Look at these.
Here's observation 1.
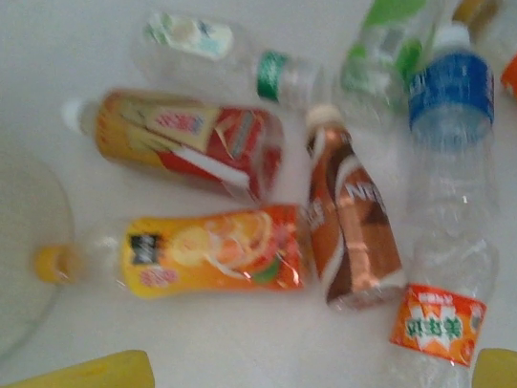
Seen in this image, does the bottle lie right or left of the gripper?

right

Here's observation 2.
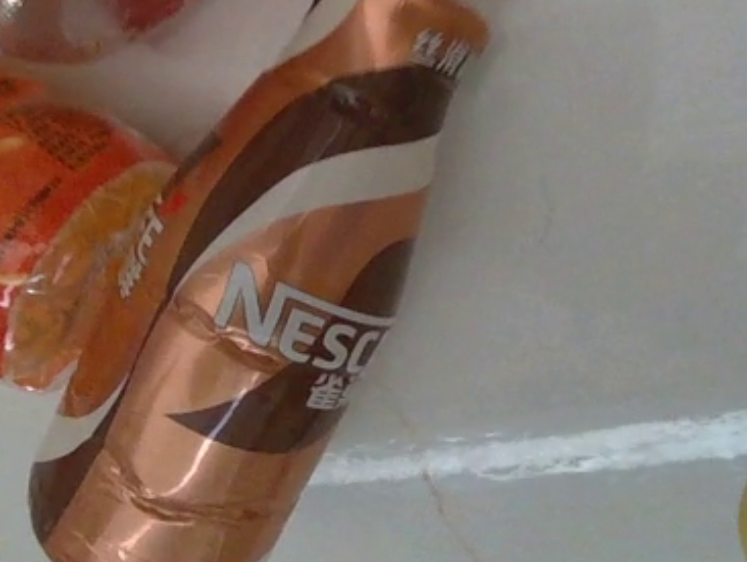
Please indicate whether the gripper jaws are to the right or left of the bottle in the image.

right

